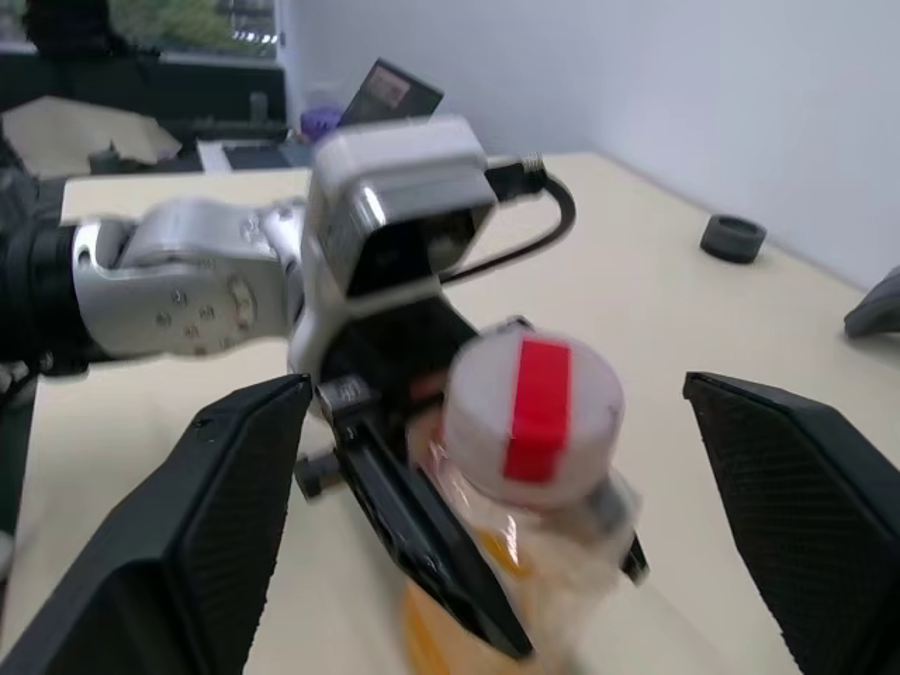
how far the red-and-white cap seen at (536, 401) from the bottle seen at (521, 442)
Report lengths in millimeters.
10 mm
How far should the jaws open to grab the red-and-white cap? Report lengths in millimeters.
37 mm
How far into the scene is the bottle, counting from the camera? Report lengths in millimeters.
113 mm
